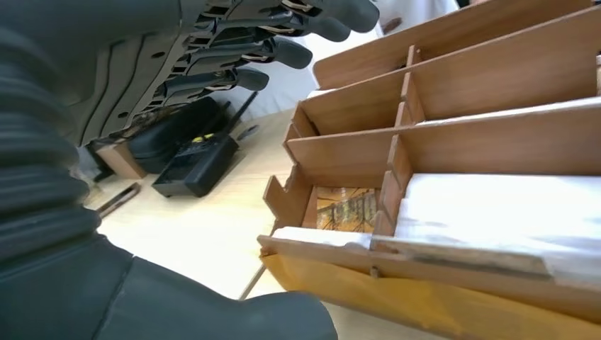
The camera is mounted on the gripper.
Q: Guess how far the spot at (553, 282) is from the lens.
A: 109 millimetres
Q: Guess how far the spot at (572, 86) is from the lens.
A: 168 millimetres
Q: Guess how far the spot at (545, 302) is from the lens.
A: 116 millimetres
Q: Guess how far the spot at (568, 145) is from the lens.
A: 143 millimetres
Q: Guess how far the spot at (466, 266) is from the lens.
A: 128 millimetres
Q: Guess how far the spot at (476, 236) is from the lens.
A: 148 millimetres
